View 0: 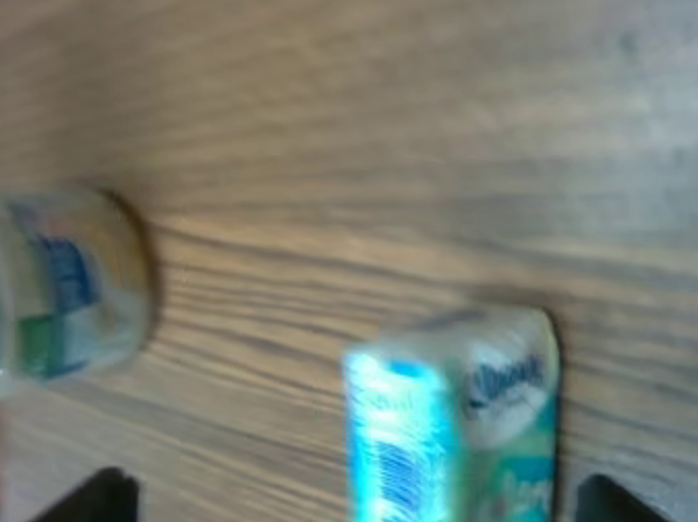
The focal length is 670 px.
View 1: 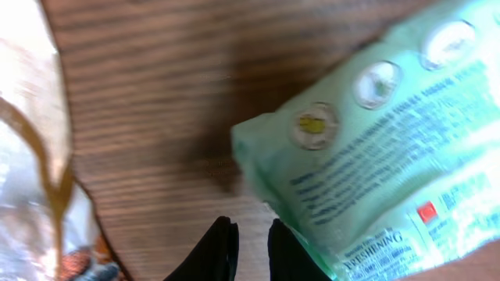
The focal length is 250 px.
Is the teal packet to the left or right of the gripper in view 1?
Right
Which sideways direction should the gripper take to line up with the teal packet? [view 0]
Right
